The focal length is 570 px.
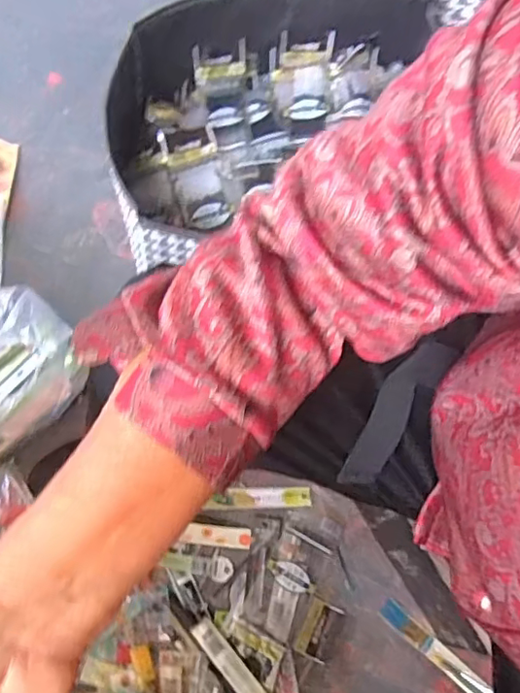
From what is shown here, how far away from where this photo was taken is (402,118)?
20.8 cm

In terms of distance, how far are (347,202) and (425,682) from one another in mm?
633

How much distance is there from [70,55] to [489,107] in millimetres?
937

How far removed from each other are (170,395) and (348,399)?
0.451 feet

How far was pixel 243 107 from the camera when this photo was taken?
0.813 m

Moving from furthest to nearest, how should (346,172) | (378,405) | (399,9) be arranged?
1. (399,9)
2. (378,405)
3. (346,172)

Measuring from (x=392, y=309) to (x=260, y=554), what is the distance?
0.517m

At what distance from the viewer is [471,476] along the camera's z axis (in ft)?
0.817

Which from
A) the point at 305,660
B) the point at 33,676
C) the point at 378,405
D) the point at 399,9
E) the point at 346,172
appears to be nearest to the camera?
the point at 33,676

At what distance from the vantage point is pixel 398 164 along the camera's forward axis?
0.204 m

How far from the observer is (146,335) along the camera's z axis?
9.26 inches

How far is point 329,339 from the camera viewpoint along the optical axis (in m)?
0.258

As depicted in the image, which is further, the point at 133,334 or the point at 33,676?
the point at 133,334

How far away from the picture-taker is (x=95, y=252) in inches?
32.48

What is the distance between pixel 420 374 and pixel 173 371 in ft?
0.514

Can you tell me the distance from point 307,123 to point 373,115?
24.89 inches

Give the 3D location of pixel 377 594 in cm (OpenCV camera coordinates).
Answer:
(14.2, 30.6, 68.1)

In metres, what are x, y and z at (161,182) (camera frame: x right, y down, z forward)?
(-0.131, -0.206, 0.753)

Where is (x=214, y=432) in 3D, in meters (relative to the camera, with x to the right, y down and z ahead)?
(-0.019, 0.036, 0.226)

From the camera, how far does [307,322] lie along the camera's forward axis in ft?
0.808

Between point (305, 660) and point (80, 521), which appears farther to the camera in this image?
point (305, 660)

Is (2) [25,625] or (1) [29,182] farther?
(1) [29,182]

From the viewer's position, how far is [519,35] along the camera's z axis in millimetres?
183
